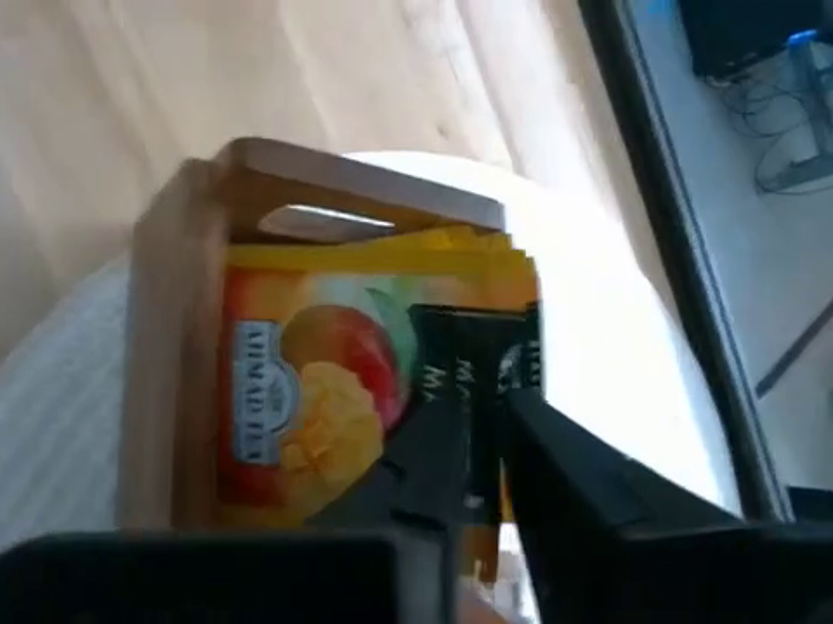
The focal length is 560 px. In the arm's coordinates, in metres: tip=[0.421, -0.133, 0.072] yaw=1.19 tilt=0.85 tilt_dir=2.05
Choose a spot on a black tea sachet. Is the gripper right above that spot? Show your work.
Black tea sachet: pixel (479, 344)
Spot straight below the gripper: (315, 427)
Gap right in the image ≈ 0.002 m
Gap up in the image ≈ 0.015 m
Image right, in the arm's axes = (cos(yaw), sin(yaw)) = (cos(1.19), sin(1.19)) = (0.372, 0.928)
Image up, in the arm's axes = (-sin(yaw), cos(yaw)) = (-0.928, 0.372)
Move = gap right * image right + gap up * image up = 0.002 * (0.372, 0.928) + 0.015 * (-0.928, 0.372) = (-0.013, 0.007) m
Goal = tip + move = (0.421, -0.133) + (-0.013, 0.007) = (0.408, -0.126) m
Distance to move = sqrt((-0.013)^2 + 0.007^2) = 0.015 m
Lined up (within 0.02 m)? 0.015 < 0.02, so yes
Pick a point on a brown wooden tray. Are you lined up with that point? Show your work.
Brown wooden tray: pixel (177, 260)
Spot straight below the gripper: (315, 427)
Gap right in the image ≈ -0.052 m
Gap up in the image ≈ 0.031 m
Image right, in the arm's axes = (cos(yaw), sin(yaw)) = (cos(1.19), sin(1.19)) = (0.372, 0.928)
Image up, in the arm's axes = (-sin(yaw), cos(yaw)) = (-0.928, 0.372)
Move = gap right * image right + gap up * image up = -0.052 * (0.372, 0.928) + 0.031 * (-0.928, 0.372) = (-0.048, -0.037) m
Goal = tip + move = (0.421, -0.133) + (-0.048, -0.037) = (0.373, -0.170) m
Distance to move = sqrt((-0.048)^2 + (-0.037)^2) = 0.061 m
Lined up (within 0.02 m)? 0.061 >= 0.02, so no
